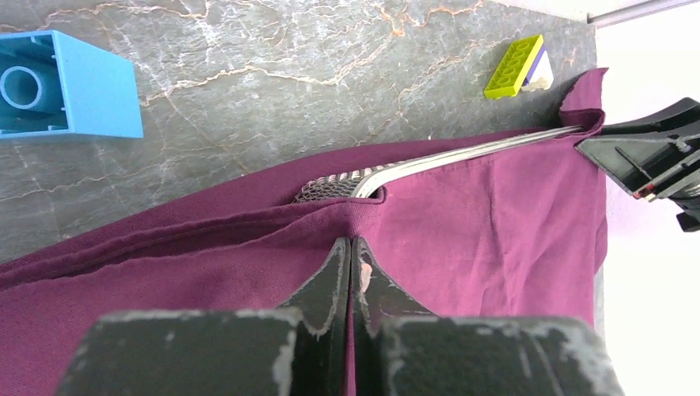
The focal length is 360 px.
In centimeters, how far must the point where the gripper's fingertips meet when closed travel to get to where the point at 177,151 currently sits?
9.5

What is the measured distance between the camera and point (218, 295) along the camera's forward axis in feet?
0.499

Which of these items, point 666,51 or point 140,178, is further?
point 666,51

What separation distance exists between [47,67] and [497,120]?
372mm

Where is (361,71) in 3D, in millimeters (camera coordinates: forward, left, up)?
(247, -4, 89)

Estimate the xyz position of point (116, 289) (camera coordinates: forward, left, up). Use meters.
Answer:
(0.142, 0.096, -0.037)

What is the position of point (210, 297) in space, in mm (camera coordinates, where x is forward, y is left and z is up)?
(151, 62, -42)

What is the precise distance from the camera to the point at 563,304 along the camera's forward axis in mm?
368

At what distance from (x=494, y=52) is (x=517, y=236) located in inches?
7.90

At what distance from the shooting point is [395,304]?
0.079 metres

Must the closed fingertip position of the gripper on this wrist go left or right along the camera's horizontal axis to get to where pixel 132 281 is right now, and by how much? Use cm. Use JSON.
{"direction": "left", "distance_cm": 8.9}

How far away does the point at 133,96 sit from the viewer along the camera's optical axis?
0.471 feet

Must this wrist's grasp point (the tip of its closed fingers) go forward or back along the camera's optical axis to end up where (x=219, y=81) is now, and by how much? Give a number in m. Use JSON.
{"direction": "forward", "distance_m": 0.032}

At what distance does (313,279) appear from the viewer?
0.097 meters

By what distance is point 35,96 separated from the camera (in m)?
0.119

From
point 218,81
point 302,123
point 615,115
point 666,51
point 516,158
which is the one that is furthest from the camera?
point 615,115

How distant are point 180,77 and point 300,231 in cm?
9.6

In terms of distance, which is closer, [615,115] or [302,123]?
[302,123]

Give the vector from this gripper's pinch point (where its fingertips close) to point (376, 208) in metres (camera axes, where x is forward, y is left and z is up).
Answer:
(0.003, -0.011, 0.015)

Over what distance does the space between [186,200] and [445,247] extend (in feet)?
0.571

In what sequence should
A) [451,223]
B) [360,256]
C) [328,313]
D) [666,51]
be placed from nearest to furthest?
[328,313] < [360,256] < [451,223] < [666,51]

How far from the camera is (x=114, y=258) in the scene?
147 millimetres

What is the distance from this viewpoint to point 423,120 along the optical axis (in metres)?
0.296

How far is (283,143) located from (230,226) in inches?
2.71

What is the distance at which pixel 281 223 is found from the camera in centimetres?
15.6

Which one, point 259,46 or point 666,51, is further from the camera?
point 666,51

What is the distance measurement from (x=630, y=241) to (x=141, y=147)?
0.868 m
